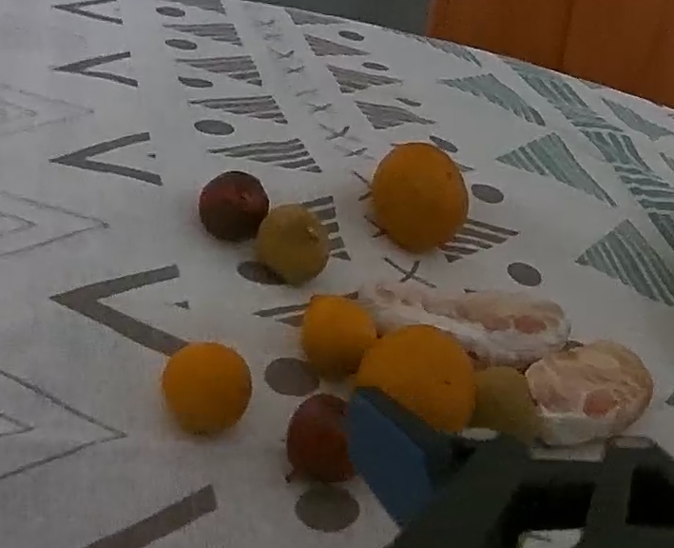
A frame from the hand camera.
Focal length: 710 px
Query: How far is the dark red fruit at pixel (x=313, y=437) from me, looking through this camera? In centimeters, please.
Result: ~18.9 centimeters
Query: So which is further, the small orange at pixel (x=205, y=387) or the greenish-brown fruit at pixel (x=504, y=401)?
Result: The greenish-brown fruit
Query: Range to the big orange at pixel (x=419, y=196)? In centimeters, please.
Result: ~28.2 centimeters
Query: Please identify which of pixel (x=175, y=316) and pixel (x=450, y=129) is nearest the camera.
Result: Pixel (x=175, y=316)
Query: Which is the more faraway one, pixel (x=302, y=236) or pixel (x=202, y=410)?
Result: Pixel (x=302, y=236)
